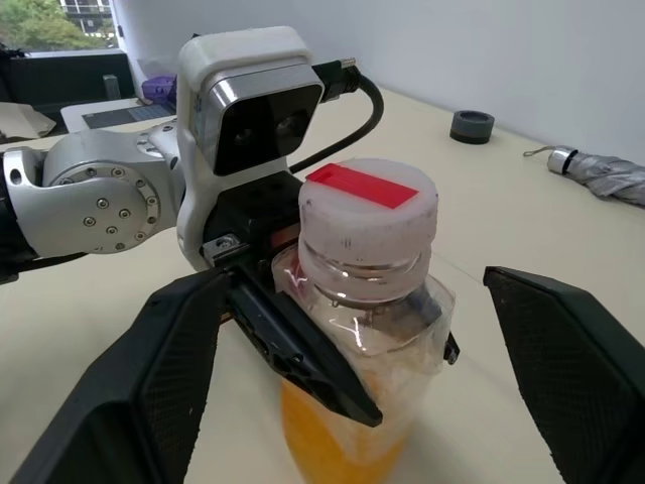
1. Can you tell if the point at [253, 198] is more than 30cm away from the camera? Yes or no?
no
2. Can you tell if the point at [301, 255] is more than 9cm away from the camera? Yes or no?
yes
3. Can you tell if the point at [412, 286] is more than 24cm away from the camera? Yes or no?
no
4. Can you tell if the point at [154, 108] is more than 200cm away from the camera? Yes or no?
no
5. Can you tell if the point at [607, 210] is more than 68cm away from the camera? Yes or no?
no
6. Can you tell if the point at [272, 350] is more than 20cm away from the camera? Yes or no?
no
